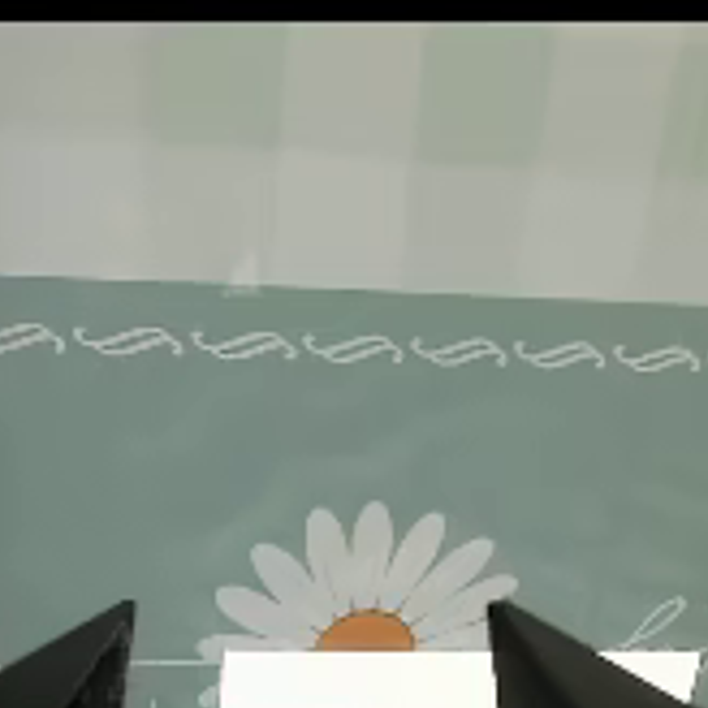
Q: What's the range from the camera to the spot at [606, 563]?
A. 23.2 cm B. 36.6 cm
A: B
Q: I need to know if the spot at [114, 330] is closer than 60 cm to the camera.
A. Yes B. No
A: A
Q: I want to know how far the spot at [373, 610] is from the camera.
A. 65.3 cm B. 35.1 cm
A: B
Q: If I'm looking through this camera, how far away is the spot at [179, 636]?
A. 33.6 cm B. 17.0 cm C. 8.6 cm
A: A
Q: Looking at this photo, what's the depth of the spot at [494, 140]?
A. 70.5 cm B. 21.0 cm C. 31.4 cm D. 47.1 cm
A: C
Q: is the camera less than 10 cm away from the spot at [269, 79]
A. Yes B. No
A: B
Q: If I drew a straight line from the spot at [373, 610] to the spot at [269, 79], how long would it be?
A. 10.7 cm B. 18.4 cm
A: B
